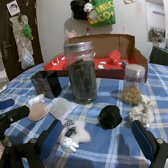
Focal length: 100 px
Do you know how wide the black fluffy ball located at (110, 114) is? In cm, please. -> 3.6 centimetres
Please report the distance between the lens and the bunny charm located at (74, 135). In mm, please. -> 132 millimetres
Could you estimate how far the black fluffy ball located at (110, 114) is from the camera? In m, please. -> 0.140 metres
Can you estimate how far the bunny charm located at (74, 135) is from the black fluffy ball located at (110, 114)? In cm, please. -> 6.4 centimetres
